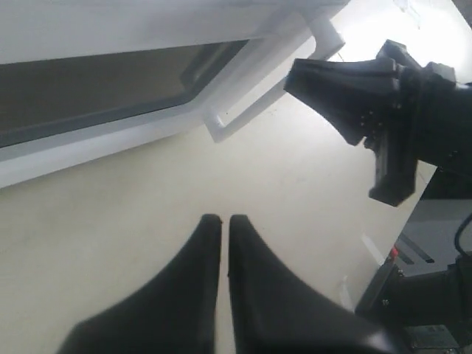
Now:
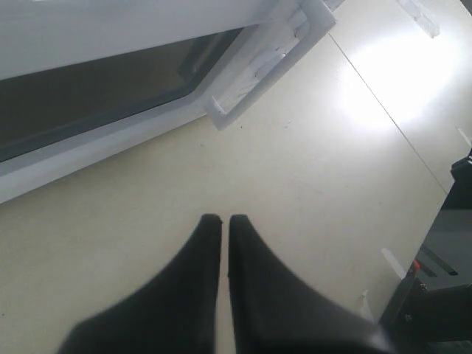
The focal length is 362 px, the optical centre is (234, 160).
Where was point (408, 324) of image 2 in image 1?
[385, 309]
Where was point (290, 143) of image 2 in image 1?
[274, 131]
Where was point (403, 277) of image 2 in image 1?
[381, 264]
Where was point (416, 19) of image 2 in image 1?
[403, 10]
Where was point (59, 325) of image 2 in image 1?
[39, 310]
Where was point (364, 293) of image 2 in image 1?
[344, 279]
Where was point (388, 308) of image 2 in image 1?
[366, 293]
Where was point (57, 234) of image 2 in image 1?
[38, 220]
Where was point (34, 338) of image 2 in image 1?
[14, 323]
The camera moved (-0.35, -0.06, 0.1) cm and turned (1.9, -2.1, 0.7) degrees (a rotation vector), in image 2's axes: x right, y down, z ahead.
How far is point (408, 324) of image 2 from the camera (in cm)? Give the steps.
Same point in image 1: (385, 309)
Lens distortion: small
With the camera's turn undone = (385, 309) rotated by (-1.9, 2.1, -0.7) degrees = (405, 324)
Parallax in x = 405 − 408 = -3 px, too small to triangulate
Depth ≈ 52.2 cm
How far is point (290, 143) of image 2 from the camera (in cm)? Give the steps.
Same point in image 1: (274, 131)
Lens distortion: small
With the camera's turn undone = (274, 131) rotated by (-1.9, 2.1, -0.7) degrees = (287, 142)
Parallax in x = 287 − 290 = -3 px, too small to triangulate
Depth ≈ 57.1 cm
